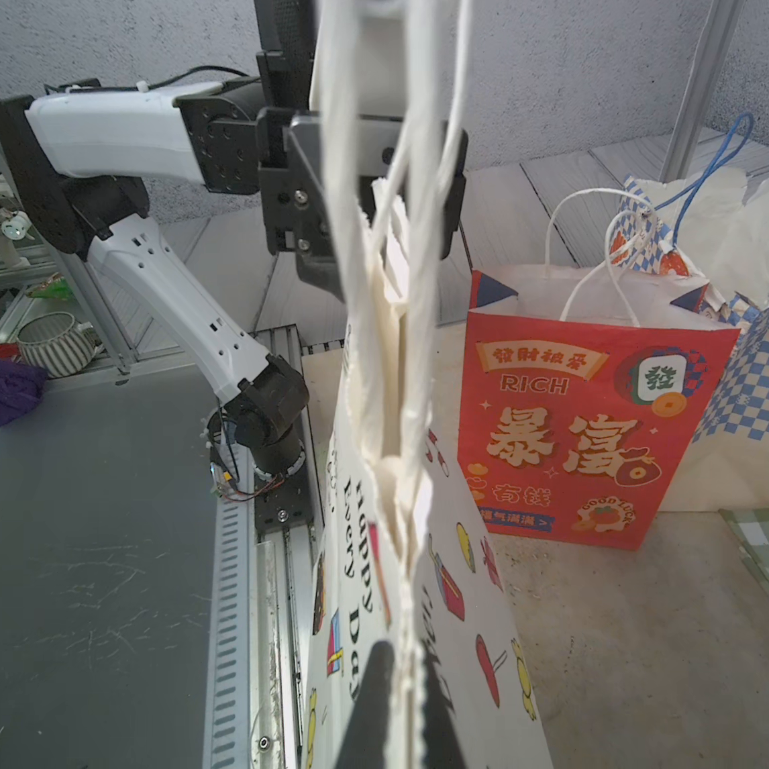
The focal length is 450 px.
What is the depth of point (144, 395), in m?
0.699
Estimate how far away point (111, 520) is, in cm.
55.3
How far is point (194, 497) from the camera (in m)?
0.568
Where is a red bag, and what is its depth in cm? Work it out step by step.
Position in the image: (582, 404)
Edges: (462, 395), (700, 416)
Apparent size = sqrt((700 - 462)**2 + (416 - 395)**2) = 239 px
Actual size ~ 20.2 cm
Depth = focal length * actual size / apparent size = 450 * 20.2 / 239 = 38.0 cm
